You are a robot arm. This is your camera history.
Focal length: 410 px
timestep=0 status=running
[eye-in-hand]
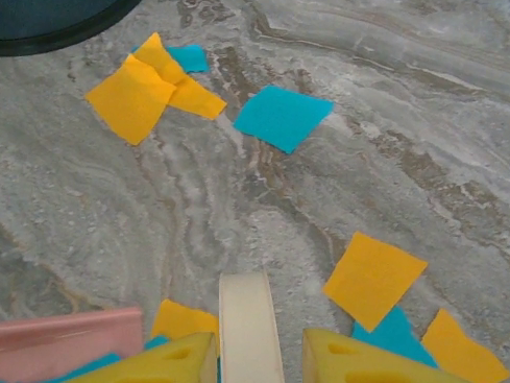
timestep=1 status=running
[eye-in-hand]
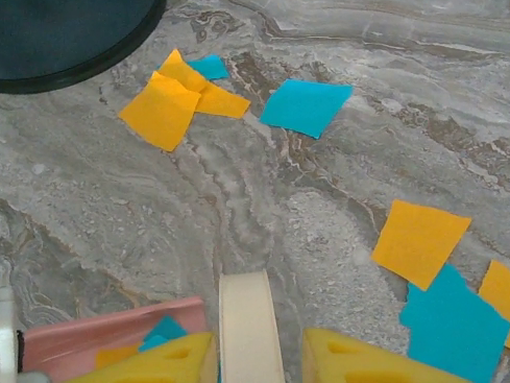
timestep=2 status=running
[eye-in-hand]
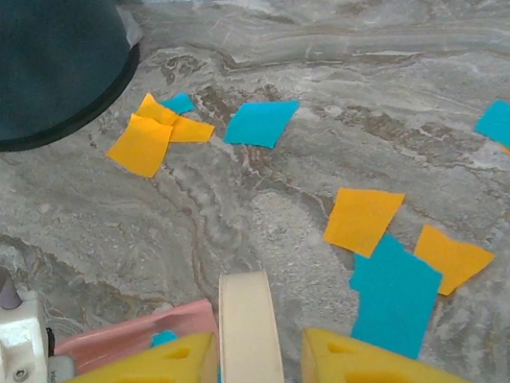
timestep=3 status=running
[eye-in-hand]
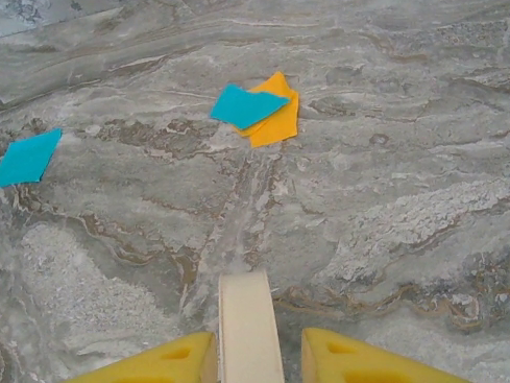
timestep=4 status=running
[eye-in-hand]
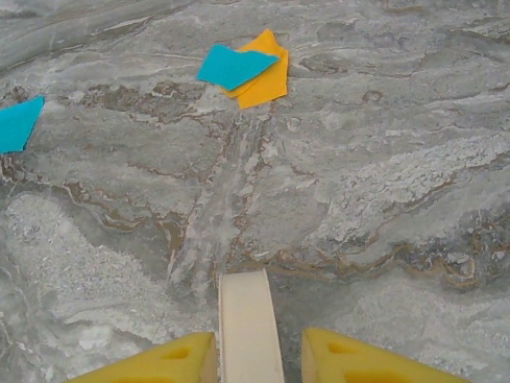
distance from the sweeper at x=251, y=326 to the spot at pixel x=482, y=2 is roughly 31.7 cm
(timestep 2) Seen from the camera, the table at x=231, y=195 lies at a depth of 35.3 cm.
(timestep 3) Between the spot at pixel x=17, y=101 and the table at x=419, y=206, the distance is 42.6 cm.
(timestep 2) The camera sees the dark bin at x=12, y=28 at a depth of 36.1 cm.
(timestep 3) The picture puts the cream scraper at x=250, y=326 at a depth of 15.7 cm.
